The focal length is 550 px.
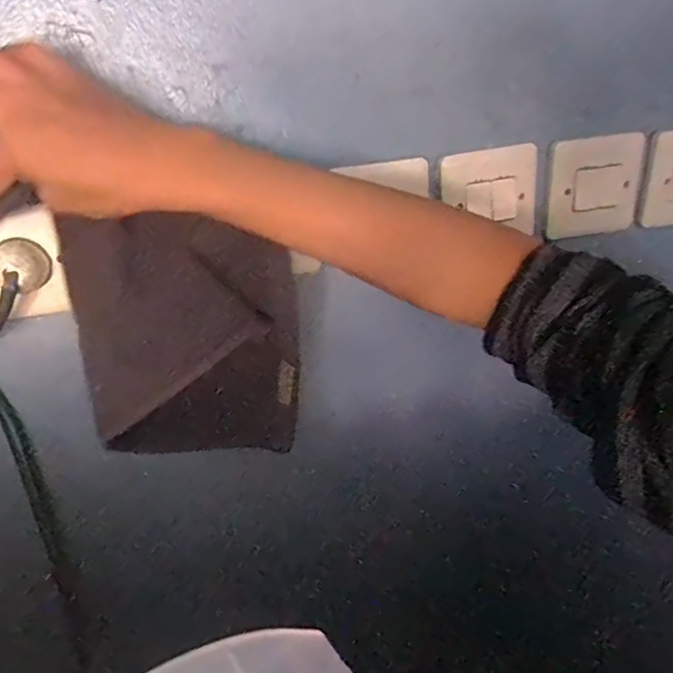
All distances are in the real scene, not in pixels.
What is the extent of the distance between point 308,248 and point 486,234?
112 millimetres

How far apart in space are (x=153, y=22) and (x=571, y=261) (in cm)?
30.4

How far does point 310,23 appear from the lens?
370 millimetres

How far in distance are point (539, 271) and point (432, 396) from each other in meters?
0.17

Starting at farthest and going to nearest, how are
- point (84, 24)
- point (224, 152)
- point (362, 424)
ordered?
1. point (362, 424)
2. point (84, 24)
3. point (224, 152)

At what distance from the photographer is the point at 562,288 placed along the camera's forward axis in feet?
1.04

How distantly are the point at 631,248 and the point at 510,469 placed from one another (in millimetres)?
232

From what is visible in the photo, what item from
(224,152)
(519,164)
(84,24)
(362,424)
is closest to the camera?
(224,152)

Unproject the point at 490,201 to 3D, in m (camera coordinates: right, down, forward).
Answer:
(0.122, -0.107, 0.431)

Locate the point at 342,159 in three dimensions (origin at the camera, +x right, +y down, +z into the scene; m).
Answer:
(0.004, -0.131, 0.404)

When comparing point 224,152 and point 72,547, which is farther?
point 72,547

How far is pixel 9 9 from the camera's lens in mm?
336

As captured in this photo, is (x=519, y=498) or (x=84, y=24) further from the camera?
(x=519, y=498)

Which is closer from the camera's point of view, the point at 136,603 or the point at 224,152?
the point at 224,152

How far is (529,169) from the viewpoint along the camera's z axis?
0.43m

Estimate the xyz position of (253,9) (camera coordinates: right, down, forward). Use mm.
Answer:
(-54, -215, 358)

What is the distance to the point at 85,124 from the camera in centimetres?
29.1

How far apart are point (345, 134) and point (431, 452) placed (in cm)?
26.4

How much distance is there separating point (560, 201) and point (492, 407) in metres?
0.18

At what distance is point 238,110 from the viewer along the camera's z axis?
1.254 feet

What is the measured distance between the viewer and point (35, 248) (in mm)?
376

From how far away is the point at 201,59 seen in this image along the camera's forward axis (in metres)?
0.37

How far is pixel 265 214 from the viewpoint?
1.045 ft
